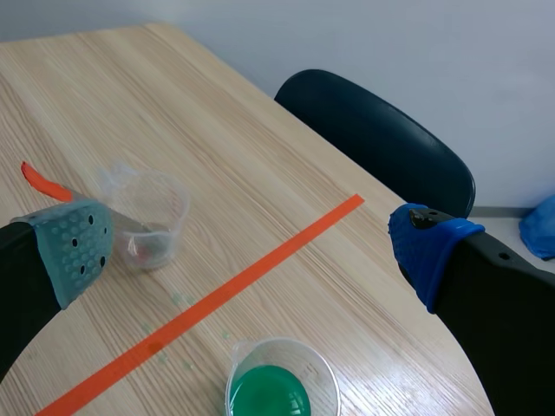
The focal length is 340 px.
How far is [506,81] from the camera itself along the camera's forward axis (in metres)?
1.119

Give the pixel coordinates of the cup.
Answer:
(279, 385)

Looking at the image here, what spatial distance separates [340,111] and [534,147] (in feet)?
3.937

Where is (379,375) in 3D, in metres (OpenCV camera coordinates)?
(0.109, 0.191, 0.379)

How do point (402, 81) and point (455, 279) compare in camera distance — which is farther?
point (402, 81)

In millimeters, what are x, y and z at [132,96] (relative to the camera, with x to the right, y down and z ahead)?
(-271, -198, 608)

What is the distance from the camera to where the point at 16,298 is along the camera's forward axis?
81 millimetres

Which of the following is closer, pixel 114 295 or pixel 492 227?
pixel 114 295

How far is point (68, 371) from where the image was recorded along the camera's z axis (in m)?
0.317

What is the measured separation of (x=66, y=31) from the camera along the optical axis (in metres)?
0.772

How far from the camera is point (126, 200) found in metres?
0.458

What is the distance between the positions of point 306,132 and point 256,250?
0.963ft

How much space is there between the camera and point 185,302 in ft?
1.266

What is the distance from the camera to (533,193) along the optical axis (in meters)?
1.666

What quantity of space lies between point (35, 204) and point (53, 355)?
20.2 cm

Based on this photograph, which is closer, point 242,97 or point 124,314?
point 124,314

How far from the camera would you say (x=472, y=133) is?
1.264 m

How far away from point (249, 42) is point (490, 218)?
153.2cm
